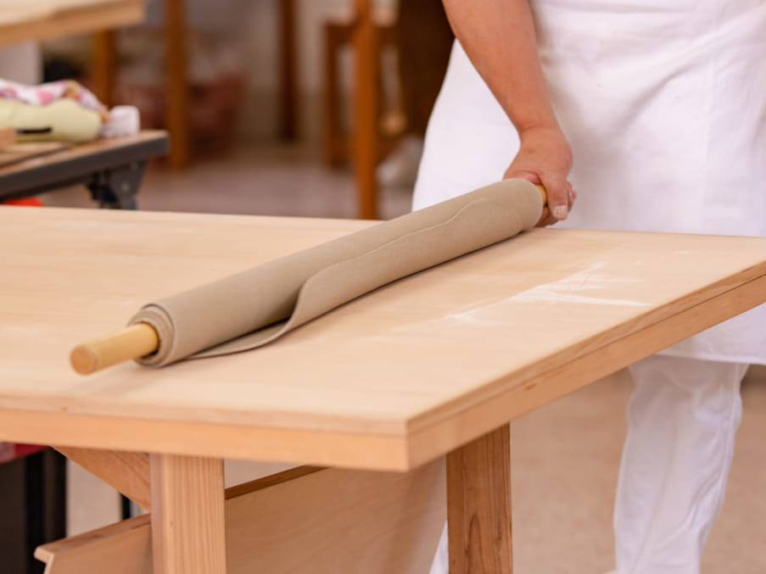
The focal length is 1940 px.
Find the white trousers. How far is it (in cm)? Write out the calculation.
Pixel: (671, 462)
Endpoints: (618, 571), (718, 363)
Apparent size = √((718 - 618)² + (571 - 363)²) = 231 px
Actual size ≈ 29.9 cm
Depth = focal length · actual size / apparent size = 1940 · 29.9 / 231 = 251.1 cm
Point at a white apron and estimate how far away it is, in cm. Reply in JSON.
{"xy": [656, 113], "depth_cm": 246.6}
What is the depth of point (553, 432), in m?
3.901
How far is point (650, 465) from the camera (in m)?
2.543
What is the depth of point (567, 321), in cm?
189.2
